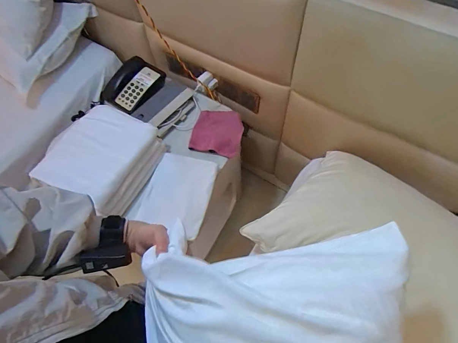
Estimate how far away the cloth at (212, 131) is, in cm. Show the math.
Opposite edges: (191, 134), (242, 134)
Actual size parallel to the image plane ≈ 17.6 cm
Size in the image = 242 − 191 = 51 px
Focal length ≈ 290 px
Depth = focal length × actual size / size in the image = 290 × 17.6 / 51 = 100.1 cm
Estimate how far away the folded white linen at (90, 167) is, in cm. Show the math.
Opposite edges: (56, 136), (144, 185)
Actual size parallel to the image plane ≈ 31.3 cm
Size in the image = √((144 − 56)² + (185 − 136)²) = 101 px
Depth = focal length × actual size / size in the image = 290 × 31.3 / 101 = 89.9 cm
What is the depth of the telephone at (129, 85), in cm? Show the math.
Opposite edges: (150, 64), (116, 107)
Actual size parallel to the image plane ≈ 20.6 cm
Size in the image = √((150 − 116)² + (107 − 64)²) = 55 px
Depth = focal length × actual size / size in the image = 290 × 20.6 / 55 = 108.6 cm
